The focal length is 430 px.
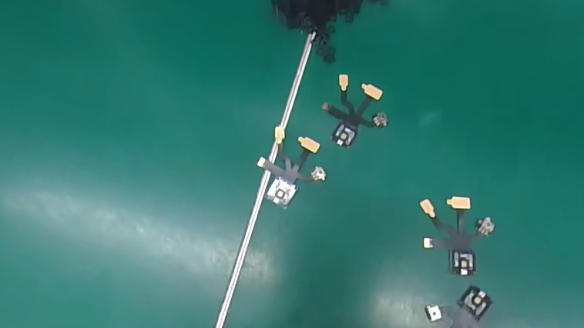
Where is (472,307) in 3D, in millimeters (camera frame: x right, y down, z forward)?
(79, 63, 189)

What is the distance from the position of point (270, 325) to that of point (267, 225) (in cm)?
4.4

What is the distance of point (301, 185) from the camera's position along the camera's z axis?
205 mm

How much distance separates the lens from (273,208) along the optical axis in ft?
0.66

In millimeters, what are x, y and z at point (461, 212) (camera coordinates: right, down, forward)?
(79, 22, 200)

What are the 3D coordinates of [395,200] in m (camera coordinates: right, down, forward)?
(0.049, 0.017, 0.204)

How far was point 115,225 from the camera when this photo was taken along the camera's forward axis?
22.19 inches

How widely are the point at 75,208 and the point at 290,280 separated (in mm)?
402

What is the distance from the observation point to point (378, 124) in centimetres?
21.3

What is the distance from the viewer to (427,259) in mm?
196

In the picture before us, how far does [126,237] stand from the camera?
58.2 centimetres

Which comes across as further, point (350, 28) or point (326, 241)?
point (350, 28)

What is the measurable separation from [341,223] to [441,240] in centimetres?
4.6

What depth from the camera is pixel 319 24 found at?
227 millimetres

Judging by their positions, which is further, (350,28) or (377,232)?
(350,28)

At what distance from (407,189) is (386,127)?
3.3 cm

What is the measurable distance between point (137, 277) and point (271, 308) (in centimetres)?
47.7

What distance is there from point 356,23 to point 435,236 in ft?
0.39

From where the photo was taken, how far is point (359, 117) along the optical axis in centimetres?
21.5

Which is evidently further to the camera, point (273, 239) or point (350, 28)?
point (350, 28)

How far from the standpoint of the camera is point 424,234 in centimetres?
19.9
